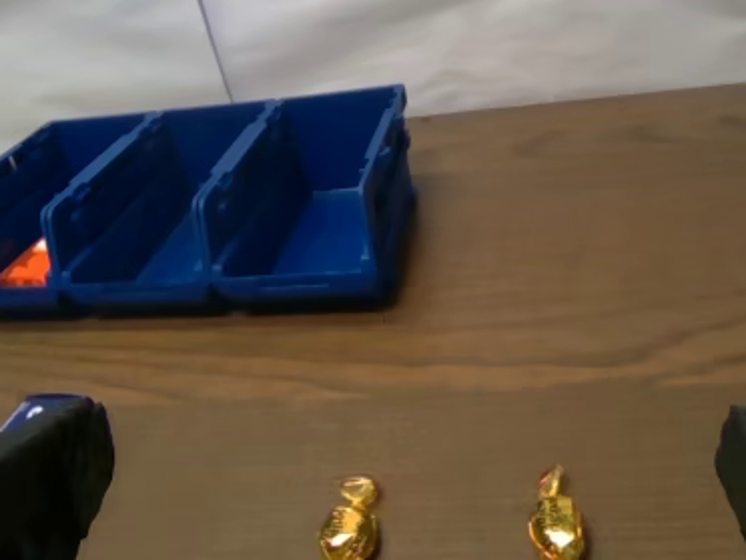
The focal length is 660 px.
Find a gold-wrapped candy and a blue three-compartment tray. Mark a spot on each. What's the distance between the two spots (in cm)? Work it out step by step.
Gold-wrapped candy: pixel (556, 528), depth ≈ 24.0 cm
Blue three-compartment tray: pixel (217, 205), depth ≈ 37.9 cm
Gap in the image plane ≈ 20.5 cm
Depth gap = 37.9 - 24.0 = 13.9 cm
Total distance = sqrt(gap in the image plane^2 + depth gap^2) = sqrt(20.5^2 + 13.9^2) = 24.8 cm
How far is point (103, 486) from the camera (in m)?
0.097
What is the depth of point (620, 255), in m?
0.398
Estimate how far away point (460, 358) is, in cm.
34.4
